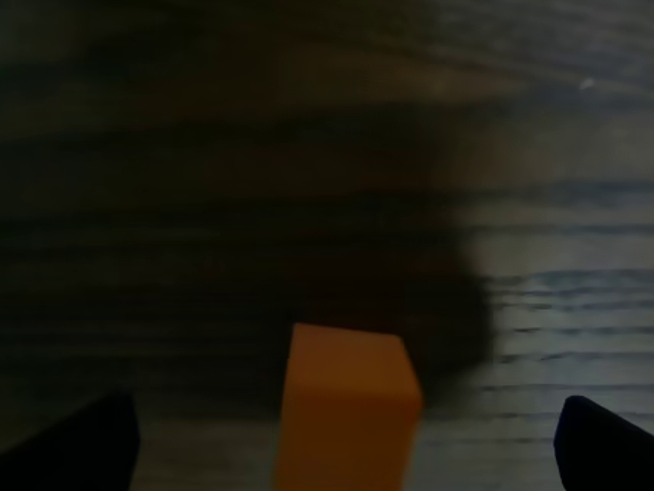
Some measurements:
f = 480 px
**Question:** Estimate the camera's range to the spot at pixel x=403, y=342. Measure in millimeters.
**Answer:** About 115 millimeters

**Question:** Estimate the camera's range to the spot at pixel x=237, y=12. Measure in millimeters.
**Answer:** About 98 millimeters

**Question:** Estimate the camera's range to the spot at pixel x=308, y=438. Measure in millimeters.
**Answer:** About 89 millimeters

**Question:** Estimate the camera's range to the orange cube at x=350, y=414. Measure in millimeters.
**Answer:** About 88 millimeters

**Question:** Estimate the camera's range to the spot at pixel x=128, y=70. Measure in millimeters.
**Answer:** About 100 millimeters

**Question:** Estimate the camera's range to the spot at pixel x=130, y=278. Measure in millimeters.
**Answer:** About 110 millimeters

